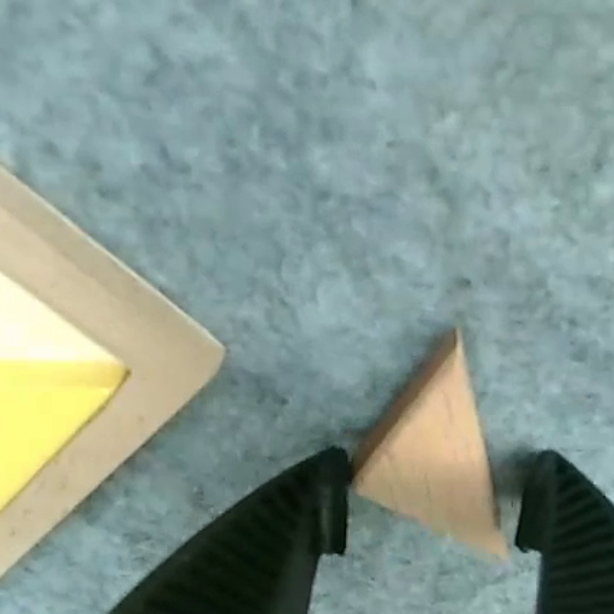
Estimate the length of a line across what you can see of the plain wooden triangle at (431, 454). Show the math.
Actual span ~ 2.4 cm
Edge pixels: (353, 472), (485, 442)
Span in pixels = sqrt((485 - 353)**2 + (472 - 442)**2) = 135 px
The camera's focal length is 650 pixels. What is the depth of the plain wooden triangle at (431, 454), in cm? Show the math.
Distance = focal length * actual span / span in pixels = 650 * 2.4 / 135 = 11.6 cm
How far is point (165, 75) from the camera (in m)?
0.088
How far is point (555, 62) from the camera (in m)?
0.083
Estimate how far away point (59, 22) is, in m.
0.086
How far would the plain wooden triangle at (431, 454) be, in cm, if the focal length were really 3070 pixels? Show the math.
Distance = focal length * actual span / span in pixels = 3070 * 2.4 / 135 = 54.6 cm
